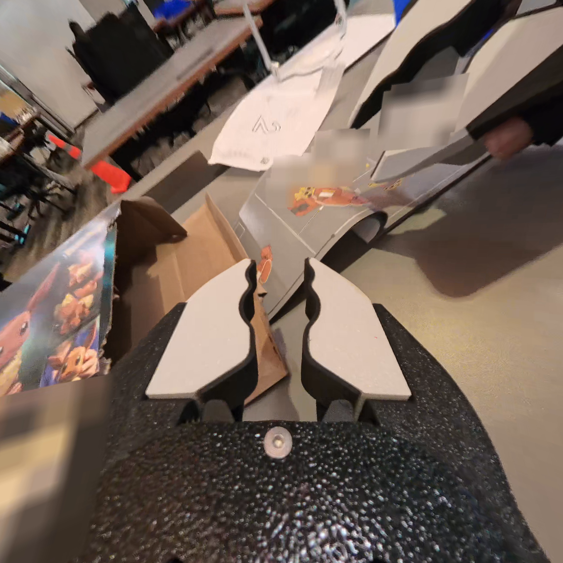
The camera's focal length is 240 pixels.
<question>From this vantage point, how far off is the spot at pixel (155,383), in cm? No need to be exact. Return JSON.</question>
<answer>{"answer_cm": 6}</answer>
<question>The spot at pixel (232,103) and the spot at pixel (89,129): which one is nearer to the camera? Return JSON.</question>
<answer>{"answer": "spot at pixel (89,129)"}</answer>
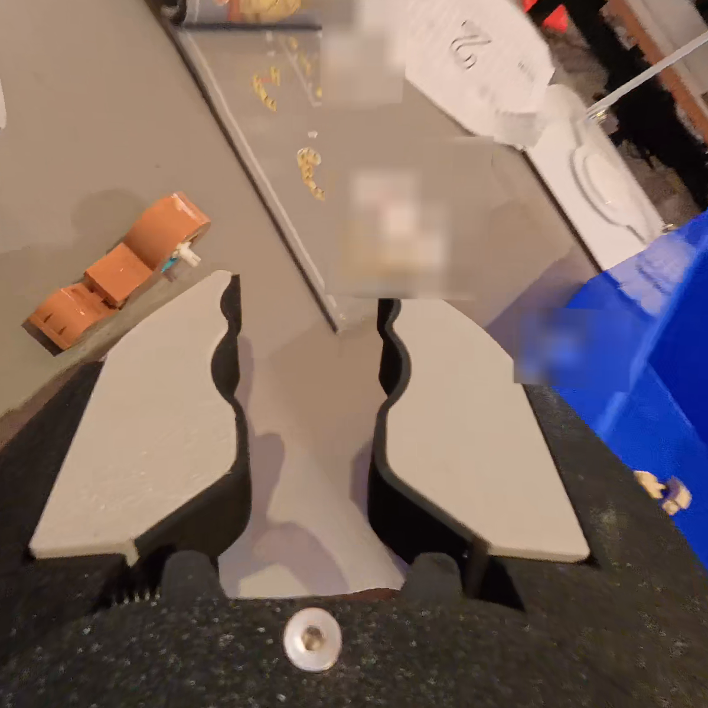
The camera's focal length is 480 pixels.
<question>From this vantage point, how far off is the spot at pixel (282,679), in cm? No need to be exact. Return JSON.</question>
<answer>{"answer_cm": 5}</answer>
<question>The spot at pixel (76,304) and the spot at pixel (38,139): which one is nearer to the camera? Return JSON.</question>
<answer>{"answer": "spot at pixel (76,304)"}</answer>
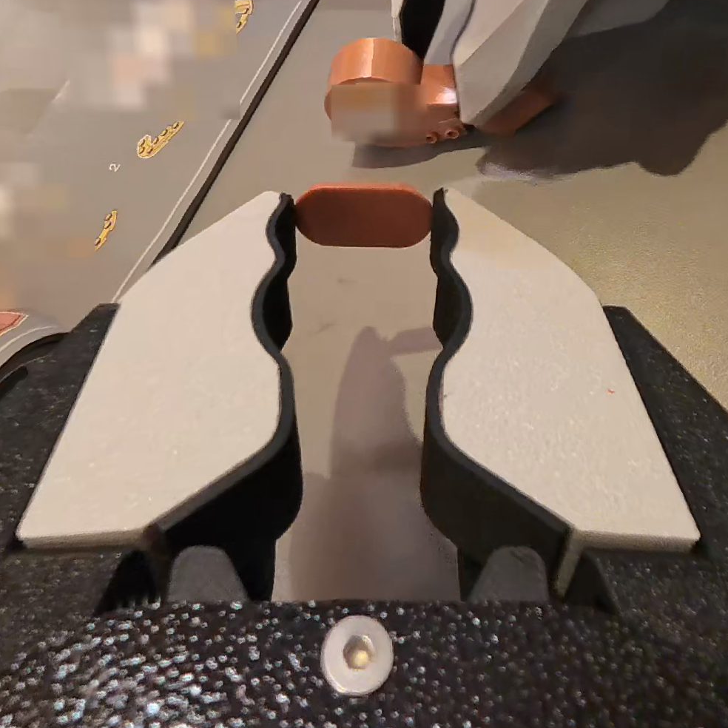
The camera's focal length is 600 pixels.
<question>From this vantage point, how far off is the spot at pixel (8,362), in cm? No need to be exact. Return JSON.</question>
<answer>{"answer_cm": 19}</answer>
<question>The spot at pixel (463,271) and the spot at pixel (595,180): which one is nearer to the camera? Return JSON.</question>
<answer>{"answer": "spot at pixel (463,271)"}</answer>
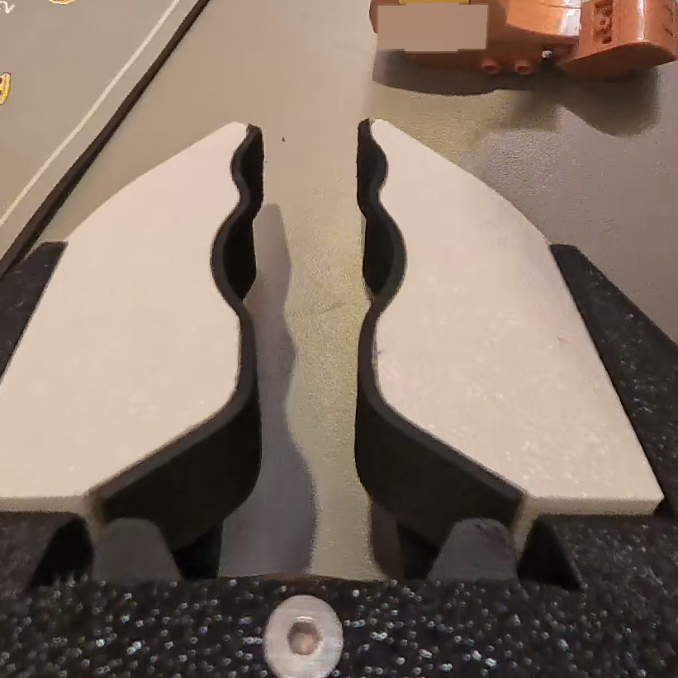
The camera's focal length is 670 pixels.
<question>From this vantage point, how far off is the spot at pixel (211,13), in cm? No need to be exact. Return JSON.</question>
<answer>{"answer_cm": 17}</answer>
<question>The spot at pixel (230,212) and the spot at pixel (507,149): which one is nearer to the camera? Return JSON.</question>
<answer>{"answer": "spot at pixel (230,212)"}</answer>
